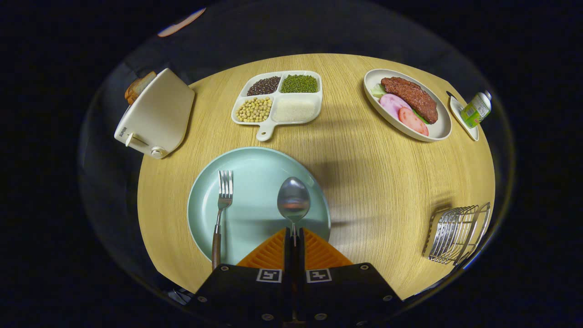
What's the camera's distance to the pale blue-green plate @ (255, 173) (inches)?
8.1 inches from the camera.

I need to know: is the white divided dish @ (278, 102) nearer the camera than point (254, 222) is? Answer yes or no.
No

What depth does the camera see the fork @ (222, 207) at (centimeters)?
19.3 centimeters.

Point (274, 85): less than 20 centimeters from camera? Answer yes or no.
No

